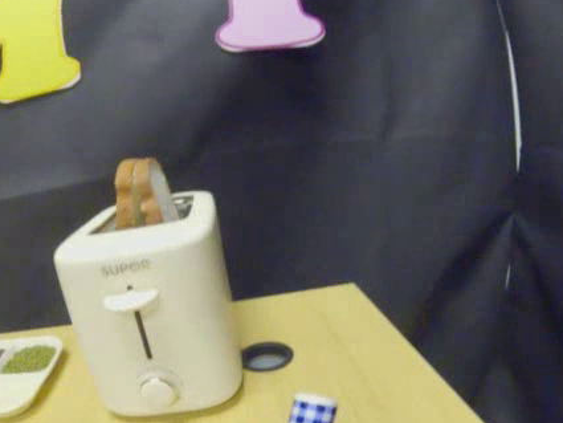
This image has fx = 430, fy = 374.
Under 0.86 m from the camera, the wooden table at <364, 360>? Yes.
How far into the scene is the cream toaster at <150, 313>, counting from the camera? Roughly is fine. 0.26 m.
Would point <558, 203> be farther from the viewpoint than point <453, 352>? No.
What is the range offset of point <353, 207> behind point <11, 381>? Roughly is fine. 0.30 m.
At what distance from the camera does point <439, 56> appear? Roughly is fine. 0.64 m.
Is it more than 1 m from the camera to point <416, 235>? No.
Determine the distance from the cream toaster at <150, 313> to the wooden table at <364, 360>. Roughly is fine. 0.22 m.
